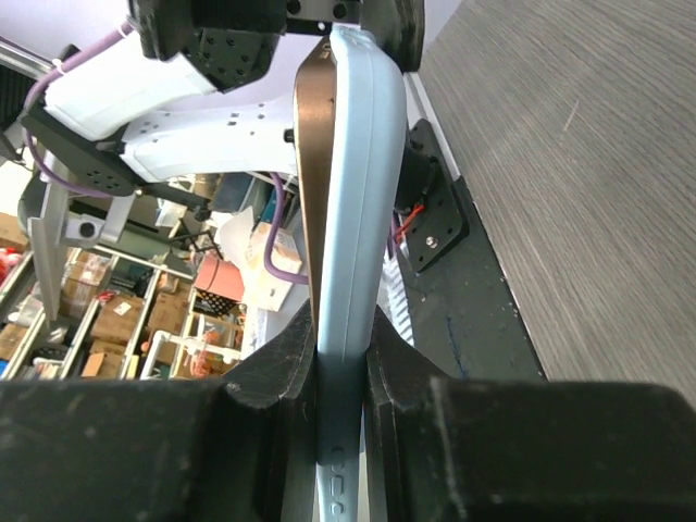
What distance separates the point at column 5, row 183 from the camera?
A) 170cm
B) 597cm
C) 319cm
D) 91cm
C)
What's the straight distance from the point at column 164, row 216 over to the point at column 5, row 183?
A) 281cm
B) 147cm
B)
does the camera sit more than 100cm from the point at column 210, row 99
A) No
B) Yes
A)
